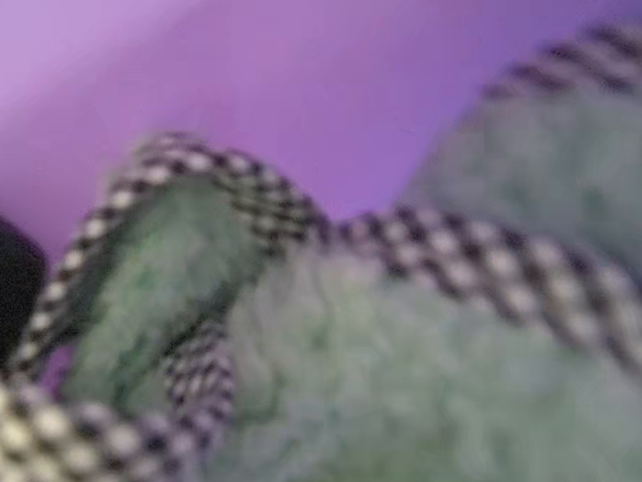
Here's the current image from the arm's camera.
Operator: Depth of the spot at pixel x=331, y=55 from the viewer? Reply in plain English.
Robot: About 7.5 centimeters.
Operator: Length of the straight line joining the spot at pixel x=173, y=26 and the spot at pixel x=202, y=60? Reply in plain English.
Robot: About 0.6 centimeters apart.
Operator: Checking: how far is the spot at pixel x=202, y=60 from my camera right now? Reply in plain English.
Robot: Depth: 6.9 centimeters.
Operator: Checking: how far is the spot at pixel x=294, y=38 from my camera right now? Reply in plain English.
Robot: Roughly 7.2 centimeters from the viewpoint.
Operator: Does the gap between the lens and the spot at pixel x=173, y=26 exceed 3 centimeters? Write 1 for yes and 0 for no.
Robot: 1
